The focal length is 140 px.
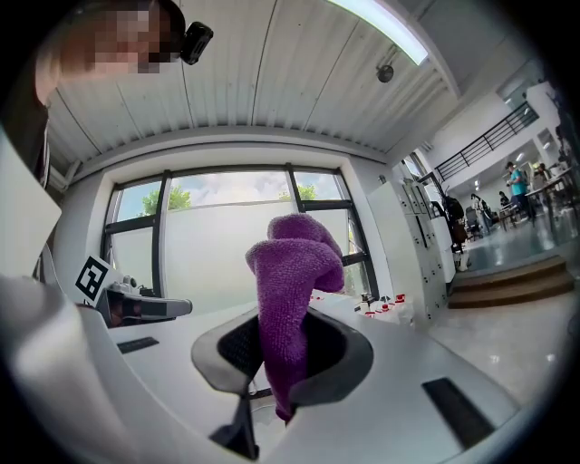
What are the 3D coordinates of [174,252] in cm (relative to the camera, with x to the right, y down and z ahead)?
(-122.9, 19.5, 124.8)

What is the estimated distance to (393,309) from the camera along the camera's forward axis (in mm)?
1128

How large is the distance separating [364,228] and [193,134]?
256.9cm

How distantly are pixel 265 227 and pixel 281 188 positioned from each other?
632 mm

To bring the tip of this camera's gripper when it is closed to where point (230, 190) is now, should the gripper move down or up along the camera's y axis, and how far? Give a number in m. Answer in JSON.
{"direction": "up", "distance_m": 0.610}

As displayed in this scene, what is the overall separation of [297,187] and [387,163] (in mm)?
2119

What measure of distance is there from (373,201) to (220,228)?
1.967 meters

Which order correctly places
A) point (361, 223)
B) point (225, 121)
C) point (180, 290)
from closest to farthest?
1. point (180, 290)
2. point (225, 121)
3. point (361, 223)

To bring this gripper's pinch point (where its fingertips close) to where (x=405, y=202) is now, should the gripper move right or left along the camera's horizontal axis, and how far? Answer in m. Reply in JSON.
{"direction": "right", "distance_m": 1.451}

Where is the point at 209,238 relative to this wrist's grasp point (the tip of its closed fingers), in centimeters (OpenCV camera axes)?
(-84.7, -0.6, 129.7)

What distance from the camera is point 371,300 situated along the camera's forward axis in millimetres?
1654

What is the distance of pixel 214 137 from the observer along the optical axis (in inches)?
51.41

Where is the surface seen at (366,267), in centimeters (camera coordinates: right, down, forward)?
(117.2, 48.9, 182.1)

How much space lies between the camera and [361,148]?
2.017 m

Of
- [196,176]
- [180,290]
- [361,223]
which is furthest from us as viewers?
[361,223]

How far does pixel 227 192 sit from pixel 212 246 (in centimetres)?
69.2

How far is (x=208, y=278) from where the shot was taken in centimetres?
129.2

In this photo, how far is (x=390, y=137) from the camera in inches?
72.76

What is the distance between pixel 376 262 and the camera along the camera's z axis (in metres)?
1.682

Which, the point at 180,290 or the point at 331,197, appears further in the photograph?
the point at 331,197

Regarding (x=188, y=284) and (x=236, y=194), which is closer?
(x=188, y=284)

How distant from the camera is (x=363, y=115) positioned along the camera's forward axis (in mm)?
1453

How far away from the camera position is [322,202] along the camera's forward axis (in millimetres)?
1868

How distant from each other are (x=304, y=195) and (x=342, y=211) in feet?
2.135

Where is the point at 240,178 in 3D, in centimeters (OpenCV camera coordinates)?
(-61.9, -74.6, 171.1)

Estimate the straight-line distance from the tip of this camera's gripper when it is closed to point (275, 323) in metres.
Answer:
0.034
